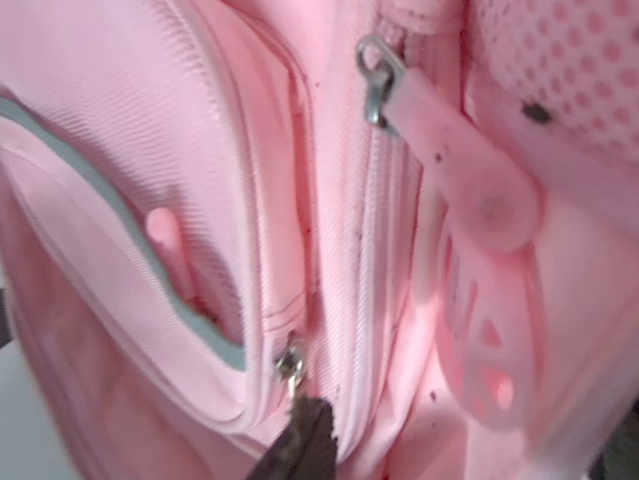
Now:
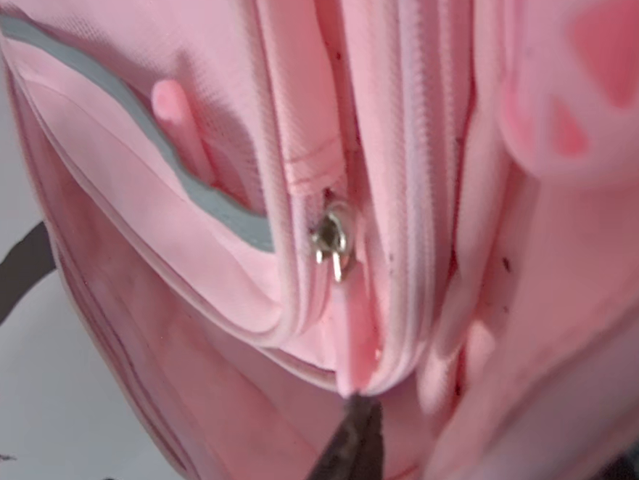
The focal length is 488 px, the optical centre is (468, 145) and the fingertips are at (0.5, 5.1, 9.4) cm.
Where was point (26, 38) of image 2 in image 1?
[14, 118]
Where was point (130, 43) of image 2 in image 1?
[124, 157]
